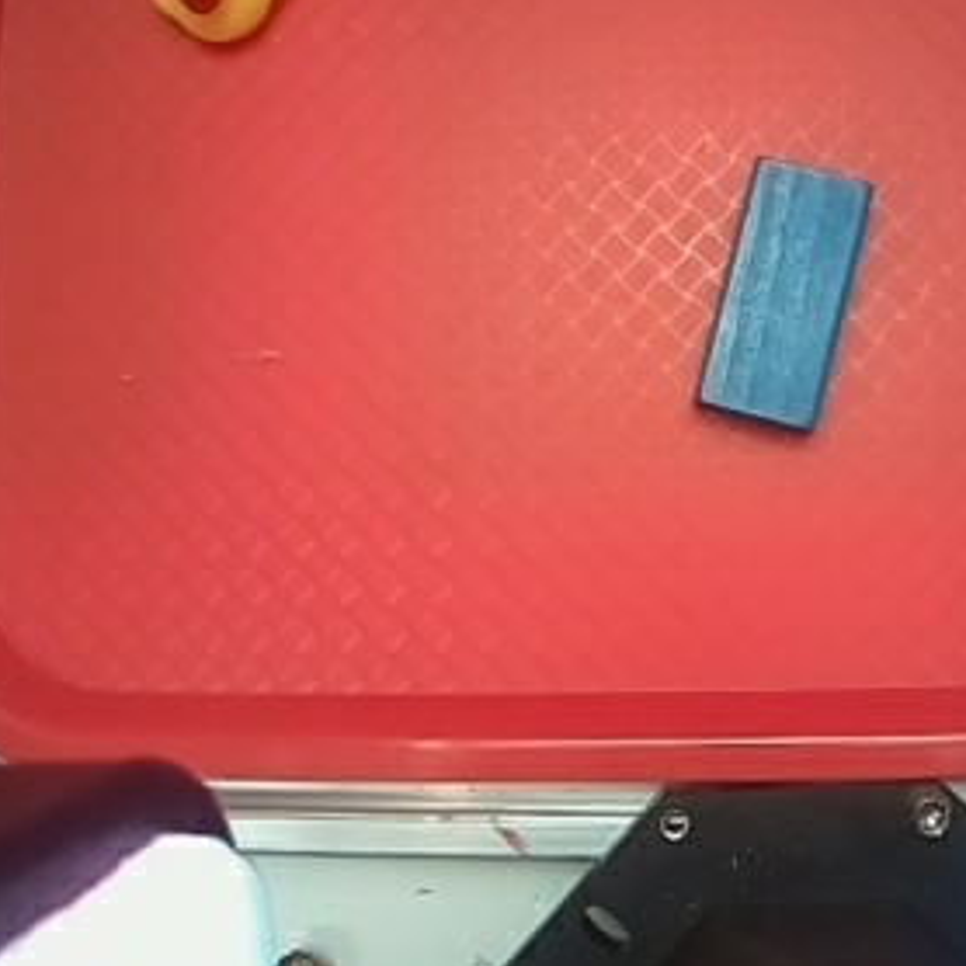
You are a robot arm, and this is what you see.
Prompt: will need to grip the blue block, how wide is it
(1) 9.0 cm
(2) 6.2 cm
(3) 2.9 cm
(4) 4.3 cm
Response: 3

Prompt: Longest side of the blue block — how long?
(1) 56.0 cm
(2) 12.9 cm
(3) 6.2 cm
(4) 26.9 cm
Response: 3

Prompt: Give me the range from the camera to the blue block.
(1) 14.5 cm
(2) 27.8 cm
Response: 2

